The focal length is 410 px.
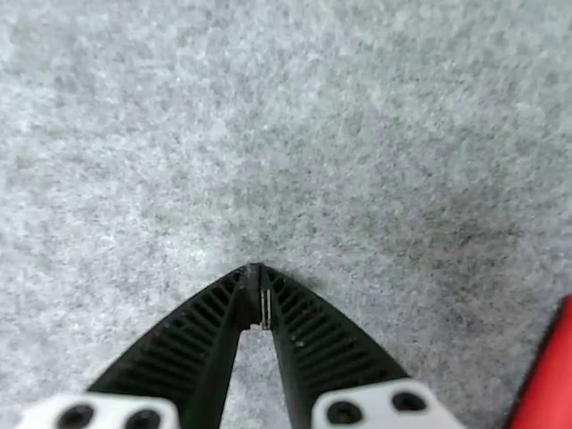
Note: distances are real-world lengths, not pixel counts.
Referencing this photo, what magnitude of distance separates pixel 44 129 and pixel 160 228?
38mm

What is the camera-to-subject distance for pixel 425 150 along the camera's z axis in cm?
10.5

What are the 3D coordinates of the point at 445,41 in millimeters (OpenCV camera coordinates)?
(40, -40, 97)

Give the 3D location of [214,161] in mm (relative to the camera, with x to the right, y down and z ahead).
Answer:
(-16, -13, 106)

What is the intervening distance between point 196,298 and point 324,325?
0.033 meters

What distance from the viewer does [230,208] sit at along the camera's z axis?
11.0cm

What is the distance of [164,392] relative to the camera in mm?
78

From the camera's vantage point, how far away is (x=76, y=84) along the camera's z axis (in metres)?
0.100

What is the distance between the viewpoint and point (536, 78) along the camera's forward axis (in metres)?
0.100

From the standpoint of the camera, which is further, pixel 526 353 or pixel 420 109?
pixel 526 353

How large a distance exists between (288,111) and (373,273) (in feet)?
0.170

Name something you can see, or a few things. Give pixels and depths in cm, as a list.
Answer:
- red shirt (550, 376): 12.2 cm

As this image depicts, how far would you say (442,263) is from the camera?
0.116m

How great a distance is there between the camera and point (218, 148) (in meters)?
0.105

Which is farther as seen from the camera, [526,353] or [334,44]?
[526,353]

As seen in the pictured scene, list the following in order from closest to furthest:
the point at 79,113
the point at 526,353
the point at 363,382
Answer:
1. the point at 363,382
2. the point at 79,113
3. the point at 526,353

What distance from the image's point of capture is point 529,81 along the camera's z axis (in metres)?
0.100
